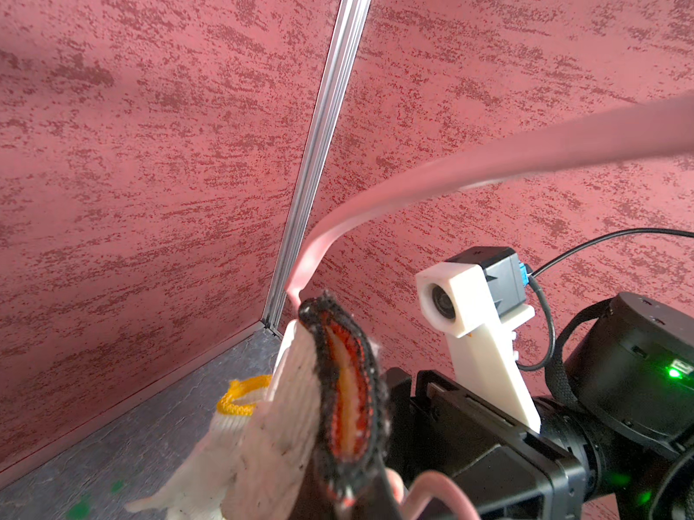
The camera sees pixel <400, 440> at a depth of 0.19 m.
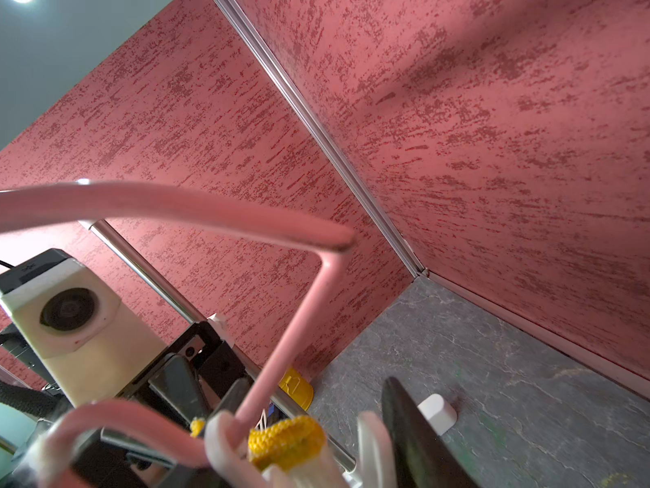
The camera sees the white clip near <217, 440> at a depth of 0.07 m.
